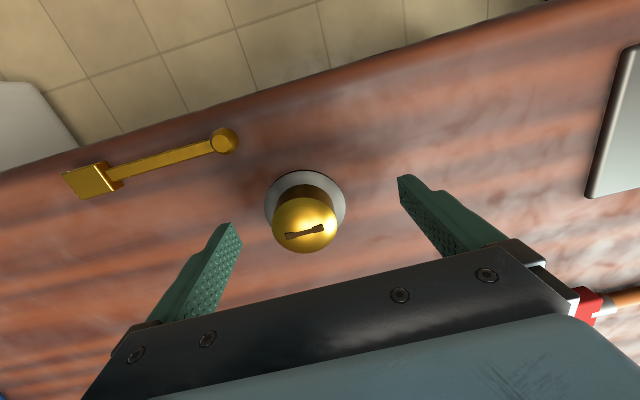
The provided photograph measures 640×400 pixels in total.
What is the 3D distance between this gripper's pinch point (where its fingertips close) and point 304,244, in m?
0.03

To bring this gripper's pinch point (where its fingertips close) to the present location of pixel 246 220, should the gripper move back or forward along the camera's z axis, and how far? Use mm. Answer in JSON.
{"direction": "forward", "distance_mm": 45}

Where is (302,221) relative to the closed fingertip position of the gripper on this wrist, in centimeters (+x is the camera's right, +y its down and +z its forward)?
(-0.9, 0.6, 0.4)

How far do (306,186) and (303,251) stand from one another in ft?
0.16

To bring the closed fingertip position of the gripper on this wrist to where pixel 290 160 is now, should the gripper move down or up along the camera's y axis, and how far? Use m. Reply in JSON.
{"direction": "up", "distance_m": 0.039}

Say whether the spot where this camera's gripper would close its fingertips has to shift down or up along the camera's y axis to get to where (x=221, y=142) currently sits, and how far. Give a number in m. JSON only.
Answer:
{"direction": "up", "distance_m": 0.047}

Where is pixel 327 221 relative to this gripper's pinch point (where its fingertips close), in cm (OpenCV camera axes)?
(0.8, 0.7, 0.7)

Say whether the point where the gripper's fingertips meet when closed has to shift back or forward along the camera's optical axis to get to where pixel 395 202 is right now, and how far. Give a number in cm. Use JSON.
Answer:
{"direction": "forward", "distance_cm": 4.4}

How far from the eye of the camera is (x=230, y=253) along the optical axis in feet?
0.46

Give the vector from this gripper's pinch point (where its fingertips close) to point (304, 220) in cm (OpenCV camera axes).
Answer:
(-0.8, 0.6, 0.4)

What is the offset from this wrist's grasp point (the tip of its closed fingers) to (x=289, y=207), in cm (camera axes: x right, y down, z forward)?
(-1.8, -0.3, 0.3)

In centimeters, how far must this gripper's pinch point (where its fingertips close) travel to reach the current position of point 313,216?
0.5

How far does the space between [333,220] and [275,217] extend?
41 mm

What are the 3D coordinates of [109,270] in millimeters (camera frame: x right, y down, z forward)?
(-198, 66, 215)

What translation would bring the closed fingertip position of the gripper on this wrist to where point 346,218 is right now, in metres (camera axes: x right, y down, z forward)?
(0.026, 0.008, 0.048)

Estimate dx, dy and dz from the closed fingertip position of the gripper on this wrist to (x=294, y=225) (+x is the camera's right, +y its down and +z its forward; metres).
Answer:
(-0.015, 0.009, 0.006)

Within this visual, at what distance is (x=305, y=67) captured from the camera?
0.89 meters

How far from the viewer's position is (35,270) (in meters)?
0.21

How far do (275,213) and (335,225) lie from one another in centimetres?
4.4

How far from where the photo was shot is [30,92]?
83.9 centimetres
